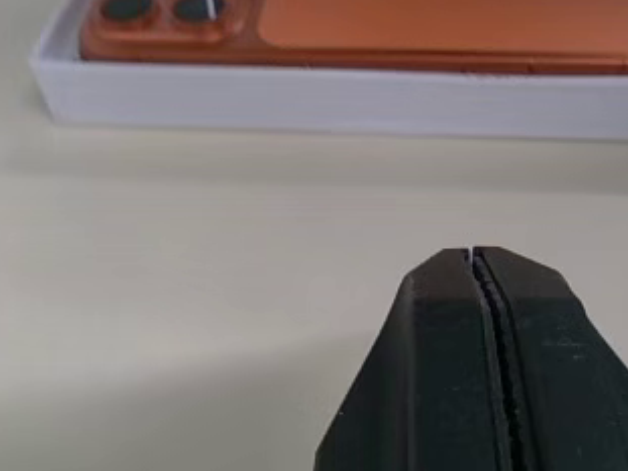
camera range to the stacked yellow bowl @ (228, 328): not visible
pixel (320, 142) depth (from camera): 21 centimetres
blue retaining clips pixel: no blue retaining clips visible
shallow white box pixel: (374, 98)
